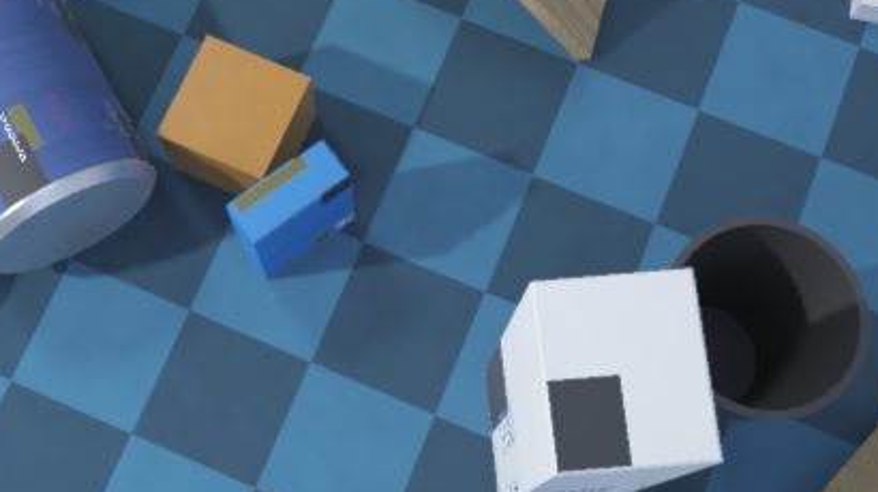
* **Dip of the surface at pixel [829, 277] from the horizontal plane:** 83 deg
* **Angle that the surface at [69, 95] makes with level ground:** 39 deg
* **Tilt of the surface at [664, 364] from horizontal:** 0 deg
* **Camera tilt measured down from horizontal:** 77 deg
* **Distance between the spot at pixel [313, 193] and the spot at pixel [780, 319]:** 7 inches
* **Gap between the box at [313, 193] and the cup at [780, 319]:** 5 inches
